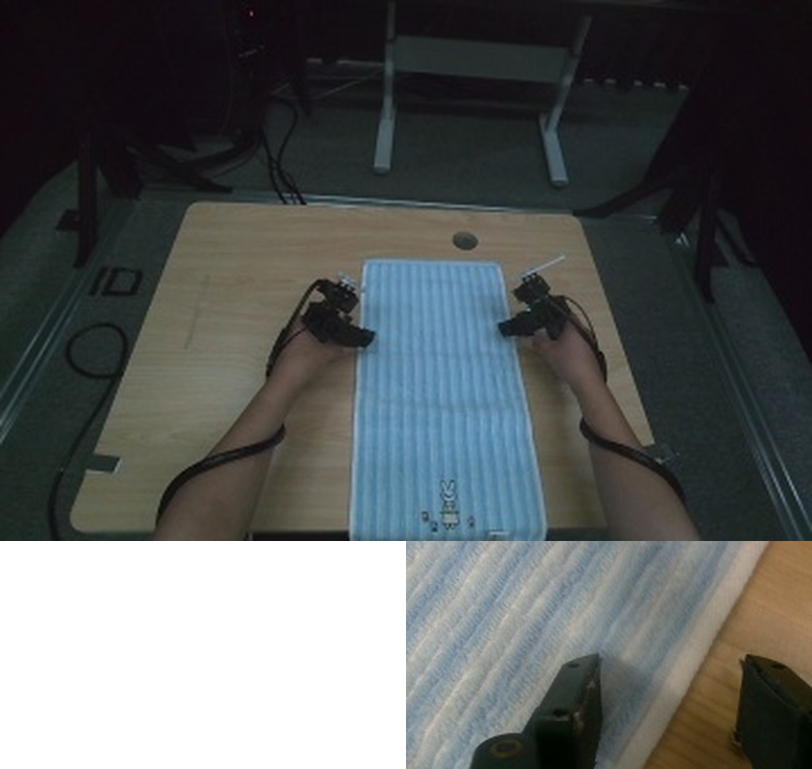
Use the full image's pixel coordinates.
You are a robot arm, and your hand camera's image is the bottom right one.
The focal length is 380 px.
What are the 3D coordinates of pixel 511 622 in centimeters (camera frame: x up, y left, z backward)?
(1.0, 3.1, -12.4)

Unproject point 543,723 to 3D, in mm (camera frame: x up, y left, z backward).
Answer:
(-13, 13, -72)

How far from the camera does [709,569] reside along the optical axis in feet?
0.40

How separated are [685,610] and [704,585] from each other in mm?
11

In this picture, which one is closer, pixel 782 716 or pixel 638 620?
pixel 782 716

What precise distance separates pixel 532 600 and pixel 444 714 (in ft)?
0.15

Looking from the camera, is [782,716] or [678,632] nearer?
[782,716]

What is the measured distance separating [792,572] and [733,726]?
53 mm

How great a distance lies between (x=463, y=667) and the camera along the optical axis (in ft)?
0.40

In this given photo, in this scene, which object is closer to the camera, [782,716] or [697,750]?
[782,716]

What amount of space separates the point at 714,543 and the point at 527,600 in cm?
6.4

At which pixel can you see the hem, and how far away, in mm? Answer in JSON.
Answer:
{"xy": [683, 677], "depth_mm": 115}

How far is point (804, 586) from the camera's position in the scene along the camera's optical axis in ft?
0.38

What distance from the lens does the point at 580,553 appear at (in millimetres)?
126

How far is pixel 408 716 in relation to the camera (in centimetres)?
12.2

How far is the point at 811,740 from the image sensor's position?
2.60 inches

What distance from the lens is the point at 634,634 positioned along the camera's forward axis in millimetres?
119

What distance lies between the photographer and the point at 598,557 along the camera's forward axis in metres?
0.12
